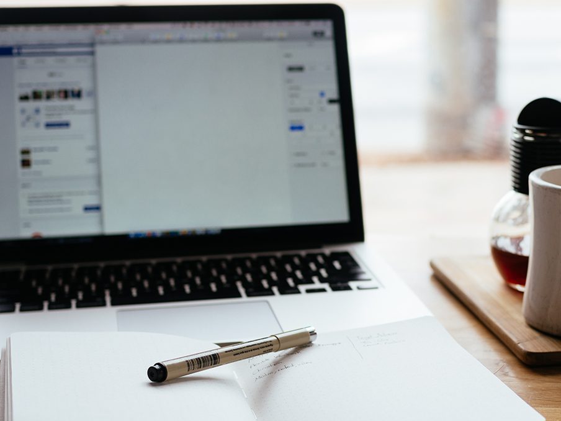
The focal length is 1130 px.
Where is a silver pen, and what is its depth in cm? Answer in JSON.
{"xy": [229, 354], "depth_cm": 64.3}
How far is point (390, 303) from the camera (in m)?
0.777
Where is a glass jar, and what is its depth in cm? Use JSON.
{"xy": [512, 238], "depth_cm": 78.5}
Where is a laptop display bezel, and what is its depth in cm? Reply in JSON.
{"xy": [164, 243], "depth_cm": 85.8}
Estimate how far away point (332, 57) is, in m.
0.884
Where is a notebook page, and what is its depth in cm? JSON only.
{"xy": [374, 396], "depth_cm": 61.4}
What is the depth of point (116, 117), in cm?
85.8
